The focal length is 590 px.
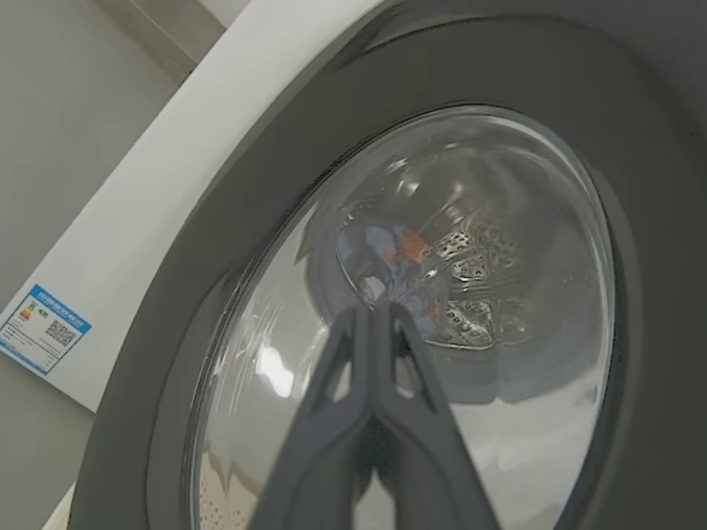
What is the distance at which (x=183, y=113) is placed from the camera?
0.435 metres

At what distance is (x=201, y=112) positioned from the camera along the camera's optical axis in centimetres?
43.2

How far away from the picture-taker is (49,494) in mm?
580

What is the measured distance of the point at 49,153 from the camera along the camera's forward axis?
80.9cm

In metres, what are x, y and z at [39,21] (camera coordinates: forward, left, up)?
(0.941, 0.513, 0.398)

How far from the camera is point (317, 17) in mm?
386

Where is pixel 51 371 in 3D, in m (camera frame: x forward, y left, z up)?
(0.609, 0.302, -0.107)

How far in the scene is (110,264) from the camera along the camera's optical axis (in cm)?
52.1

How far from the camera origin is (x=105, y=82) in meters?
0.967

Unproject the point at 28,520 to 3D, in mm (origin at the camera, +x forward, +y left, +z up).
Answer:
(553, 292, -230)

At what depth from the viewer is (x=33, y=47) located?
2.956ft

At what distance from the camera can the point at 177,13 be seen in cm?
110.8
